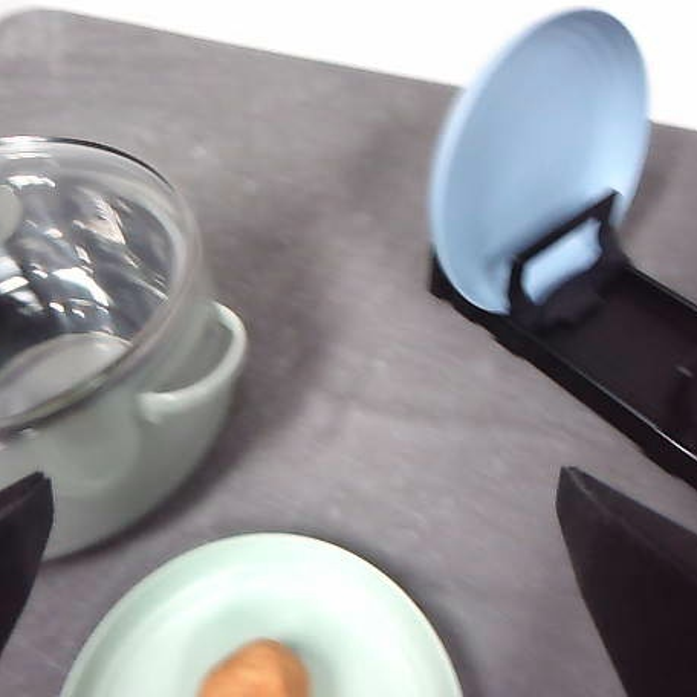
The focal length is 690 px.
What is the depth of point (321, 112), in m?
0.728
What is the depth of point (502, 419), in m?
0.463
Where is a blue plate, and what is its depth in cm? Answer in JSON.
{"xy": [547, 132], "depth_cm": 47.9}
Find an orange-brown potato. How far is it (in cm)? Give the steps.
Pixel: (263, 667)
Opposite edges: (214, 668), (304, 668)
Size in the image = 304 - 214 = 90 px
Real size ≈ 4.4 cm
Depth = focal length · real size / size in the image = 690 · 4.4 / 90 = 33.7 cm
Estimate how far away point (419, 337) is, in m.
0.517
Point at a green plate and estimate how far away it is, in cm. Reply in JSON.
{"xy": [297, 590], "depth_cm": 39.1}
